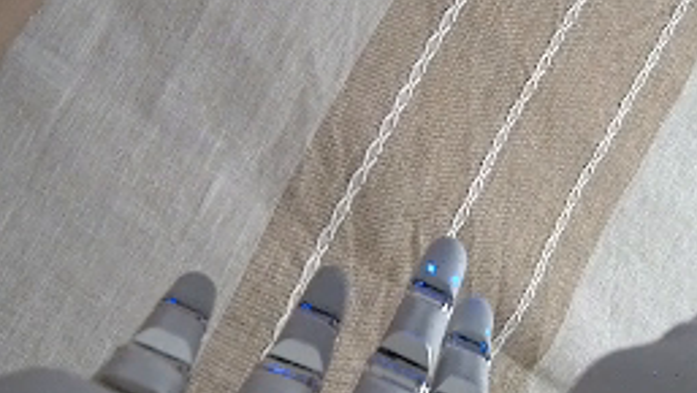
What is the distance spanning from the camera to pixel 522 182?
2.097ft

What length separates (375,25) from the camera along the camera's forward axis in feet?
2.027

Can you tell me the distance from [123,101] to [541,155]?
40.5 cm

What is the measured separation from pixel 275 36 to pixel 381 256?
209mm

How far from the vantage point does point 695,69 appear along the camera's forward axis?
27.37 inches

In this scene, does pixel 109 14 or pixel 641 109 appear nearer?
pixel 109 14

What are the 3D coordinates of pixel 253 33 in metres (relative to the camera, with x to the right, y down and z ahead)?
(-0.079, -0.129, 0.596)

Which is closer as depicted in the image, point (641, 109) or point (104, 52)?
point (104, 52)

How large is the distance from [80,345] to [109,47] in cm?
23.5

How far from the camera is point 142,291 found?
1.839 ft

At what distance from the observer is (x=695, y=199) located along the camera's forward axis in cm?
68.9

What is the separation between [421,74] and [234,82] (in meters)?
0.178

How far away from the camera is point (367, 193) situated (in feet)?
1.985

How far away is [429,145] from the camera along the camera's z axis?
2.035 ft

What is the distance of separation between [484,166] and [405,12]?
15.8cm

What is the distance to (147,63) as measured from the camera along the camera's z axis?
1.894 ft

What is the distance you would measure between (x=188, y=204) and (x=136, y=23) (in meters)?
0.144

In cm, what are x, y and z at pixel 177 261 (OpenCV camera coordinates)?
(-14.9, 5.8, 56.9)

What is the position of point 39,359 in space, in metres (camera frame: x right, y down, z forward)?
(-0.256, 0.131, 0.537)

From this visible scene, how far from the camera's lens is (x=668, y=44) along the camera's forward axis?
68.8 centimetres
